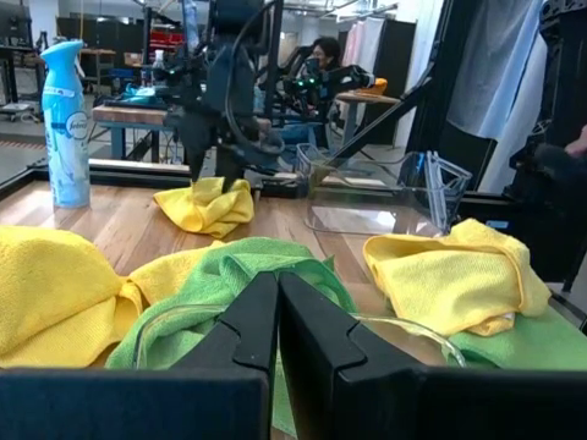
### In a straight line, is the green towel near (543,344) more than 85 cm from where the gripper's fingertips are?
no

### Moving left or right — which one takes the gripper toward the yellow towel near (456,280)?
right

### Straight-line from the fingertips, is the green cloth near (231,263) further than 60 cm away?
no

